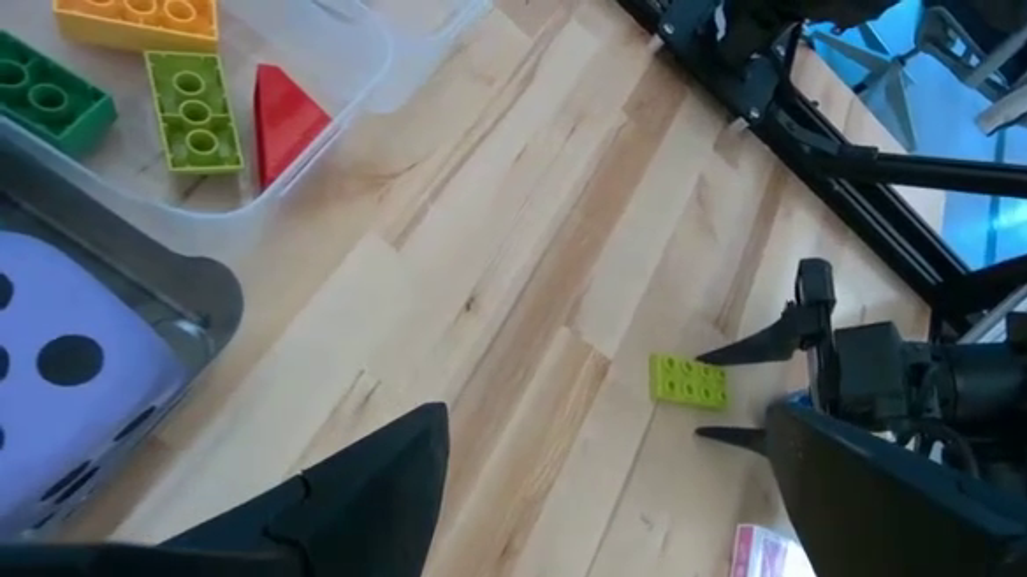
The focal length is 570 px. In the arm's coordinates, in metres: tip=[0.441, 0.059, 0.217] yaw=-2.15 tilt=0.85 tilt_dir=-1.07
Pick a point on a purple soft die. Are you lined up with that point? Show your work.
Purple soft die: at (53, 377)
Going straight down, the gripper lands at: (383, 499)
Gap right in the picture ≈ -0.123 m
Gap up in the picture ≈ 0.028 m
Picture right, in the arm's axes = (cos(yaw), sin(yaw)) = (cos(-2.15), sin(-2.15)) = (-0.547, -0.837)
Picture up, in the arm's axes = (-sin(yaw), cos(yaw)) = (0.837, -0.547)
Move = gap right × picture right + gap up × picture up = -0.123 × (-0.547, -0.837) + 0.028 × (0.837, -0.547) = (0.091, 0.088) m
New position = tip + move = (0.441, 0.059) + (0.091, 0.088) = (0.532, 0.147) m
Length of the move = √(0.091² + 0.088²) = 0.127 m
Lined up (within 0.02 m)? 0.127 ≥ 0.02, so no
